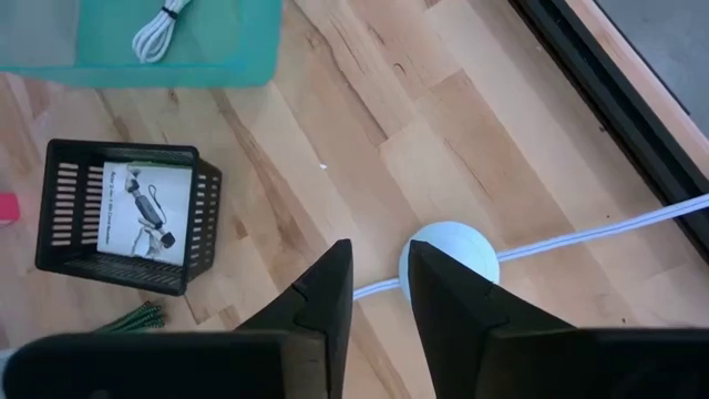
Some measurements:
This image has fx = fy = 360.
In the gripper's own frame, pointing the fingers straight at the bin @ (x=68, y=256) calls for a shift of 26 cm to the left and 10 cm down.
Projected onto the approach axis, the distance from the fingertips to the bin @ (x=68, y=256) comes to 18 cm.
